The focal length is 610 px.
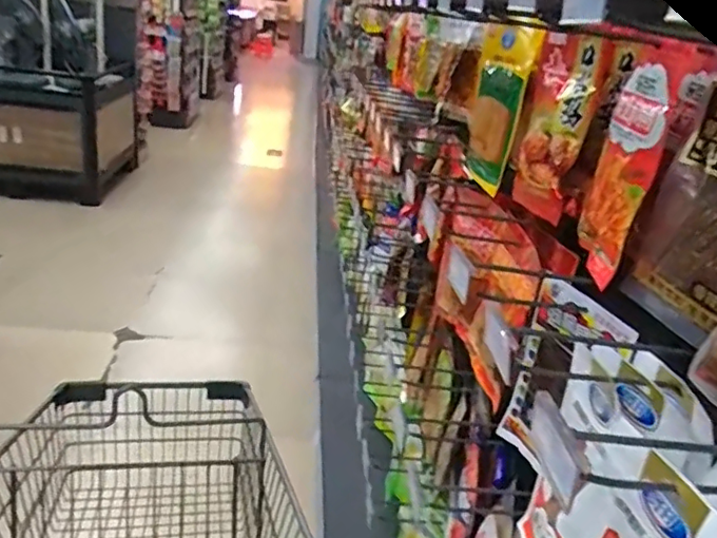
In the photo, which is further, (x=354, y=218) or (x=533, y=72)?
(x=354, y=218)

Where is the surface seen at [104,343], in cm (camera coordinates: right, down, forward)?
(-104.7, 30.7, 250.7)

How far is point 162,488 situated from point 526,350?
0.84 meters

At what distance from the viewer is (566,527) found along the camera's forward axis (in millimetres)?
611

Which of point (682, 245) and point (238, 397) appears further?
point (238, 397)

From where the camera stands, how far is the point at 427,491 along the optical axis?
1.22m

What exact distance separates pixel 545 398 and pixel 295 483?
1.61 metres

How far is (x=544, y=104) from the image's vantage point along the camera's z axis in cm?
81.4

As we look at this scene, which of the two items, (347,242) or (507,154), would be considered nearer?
(507,154)

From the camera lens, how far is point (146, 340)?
2567mm

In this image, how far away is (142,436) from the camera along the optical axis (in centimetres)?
123.0

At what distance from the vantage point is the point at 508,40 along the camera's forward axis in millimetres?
934

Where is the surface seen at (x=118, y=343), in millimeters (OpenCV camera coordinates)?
(-1001, 310, 2533)

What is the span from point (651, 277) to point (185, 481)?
3.413 ft

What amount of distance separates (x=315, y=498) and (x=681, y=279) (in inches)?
62.88

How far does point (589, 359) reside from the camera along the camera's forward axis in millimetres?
628

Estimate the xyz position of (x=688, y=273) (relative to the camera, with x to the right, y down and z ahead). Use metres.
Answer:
(0.299, 0.004, 0.551)

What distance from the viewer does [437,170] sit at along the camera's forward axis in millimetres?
1567

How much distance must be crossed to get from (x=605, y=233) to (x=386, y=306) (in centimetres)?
136.6

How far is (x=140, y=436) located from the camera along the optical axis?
1.23 metres

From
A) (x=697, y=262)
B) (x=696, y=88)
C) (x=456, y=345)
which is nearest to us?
(x=697, y=262)

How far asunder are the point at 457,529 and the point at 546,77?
0.72m

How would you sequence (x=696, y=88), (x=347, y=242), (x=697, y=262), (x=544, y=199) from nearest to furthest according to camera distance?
(x=697, y=262) → (x=696, y=88) → (x=544, y=199) → (x=347, y=242)
